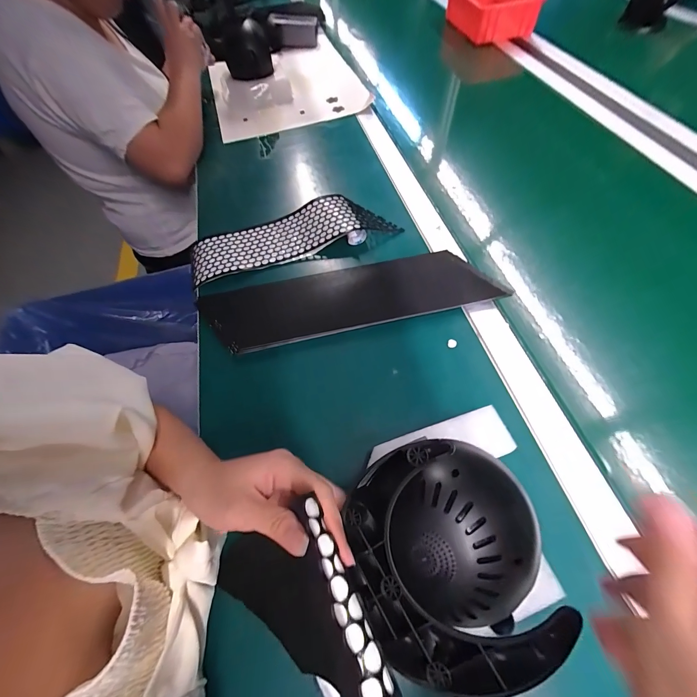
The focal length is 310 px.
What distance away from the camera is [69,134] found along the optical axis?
1.872 ft

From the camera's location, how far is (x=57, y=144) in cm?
59.7

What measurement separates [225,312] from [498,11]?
40.19 inches

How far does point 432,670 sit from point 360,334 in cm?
29.7

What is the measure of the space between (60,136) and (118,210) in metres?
0.156

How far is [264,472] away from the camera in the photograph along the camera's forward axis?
0.203 m

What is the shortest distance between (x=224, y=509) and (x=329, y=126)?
730mm

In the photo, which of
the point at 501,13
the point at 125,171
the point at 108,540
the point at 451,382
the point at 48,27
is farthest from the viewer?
the point at 501,13

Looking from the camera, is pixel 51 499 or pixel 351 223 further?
pixel 351 223

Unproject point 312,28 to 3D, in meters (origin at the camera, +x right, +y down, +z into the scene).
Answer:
(-0.093, -0.825, 0.792)

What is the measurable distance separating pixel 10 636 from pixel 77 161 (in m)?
0.791

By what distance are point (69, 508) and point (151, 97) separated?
2.432 ft

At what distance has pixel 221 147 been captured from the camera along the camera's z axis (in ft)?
2.154

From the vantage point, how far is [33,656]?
16.5 cm

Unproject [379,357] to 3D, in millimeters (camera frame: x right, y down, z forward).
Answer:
(38, 11, 384)

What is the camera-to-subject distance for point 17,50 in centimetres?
48.2

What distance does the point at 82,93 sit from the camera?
0.493 m

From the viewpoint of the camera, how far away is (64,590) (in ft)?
0.601

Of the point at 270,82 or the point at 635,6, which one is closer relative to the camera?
the point at 270,82

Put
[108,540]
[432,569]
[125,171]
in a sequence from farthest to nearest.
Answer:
[125,171]
[108,540]
[432,569]

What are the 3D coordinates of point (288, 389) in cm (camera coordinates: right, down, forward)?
(-7.7, 5.2, 39.0)

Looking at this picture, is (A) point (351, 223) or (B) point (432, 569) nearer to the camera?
(B) point (432, 569)

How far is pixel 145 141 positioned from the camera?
516 millimetres
